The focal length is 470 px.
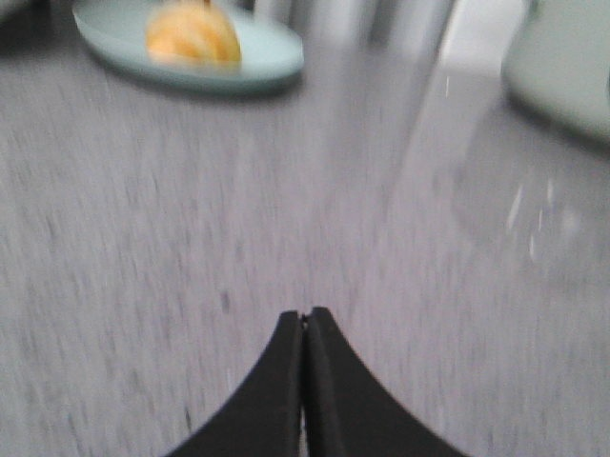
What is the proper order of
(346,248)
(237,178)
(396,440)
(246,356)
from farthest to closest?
(237,178) > (346,248) > (246,356) > (396,440)

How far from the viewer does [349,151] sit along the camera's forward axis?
362mm

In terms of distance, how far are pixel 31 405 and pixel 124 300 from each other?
51mm

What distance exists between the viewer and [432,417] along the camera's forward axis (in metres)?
0.17

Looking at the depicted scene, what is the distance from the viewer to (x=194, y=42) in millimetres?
390

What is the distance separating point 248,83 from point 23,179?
7.54 inches

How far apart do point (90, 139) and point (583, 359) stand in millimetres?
297

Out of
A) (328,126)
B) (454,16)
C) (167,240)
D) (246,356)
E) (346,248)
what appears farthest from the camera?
(454,16)

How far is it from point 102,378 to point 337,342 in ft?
0.34

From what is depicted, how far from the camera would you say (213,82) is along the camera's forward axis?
14.53 inches

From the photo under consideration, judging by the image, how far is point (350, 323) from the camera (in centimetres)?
20.7

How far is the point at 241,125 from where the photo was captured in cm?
36.1

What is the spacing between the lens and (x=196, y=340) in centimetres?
18.1

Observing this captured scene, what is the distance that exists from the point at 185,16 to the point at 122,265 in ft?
0.92

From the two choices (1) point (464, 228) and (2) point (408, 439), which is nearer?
(2) point (408, 439)

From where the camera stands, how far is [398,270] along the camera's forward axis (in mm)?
246

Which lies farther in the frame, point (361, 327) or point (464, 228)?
point (464, 228)

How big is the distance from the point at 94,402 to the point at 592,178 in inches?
16.79

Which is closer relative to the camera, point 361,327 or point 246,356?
point 246,356

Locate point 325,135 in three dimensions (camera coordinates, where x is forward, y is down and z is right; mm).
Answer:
(379, -68, 14)

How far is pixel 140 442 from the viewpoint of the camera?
14.5cm

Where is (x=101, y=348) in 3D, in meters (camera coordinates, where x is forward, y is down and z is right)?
(0.170, 0.047, -0.075)

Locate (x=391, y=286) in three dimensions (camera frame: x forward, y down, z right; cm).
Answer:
(23.4, 3.4, 4.1)
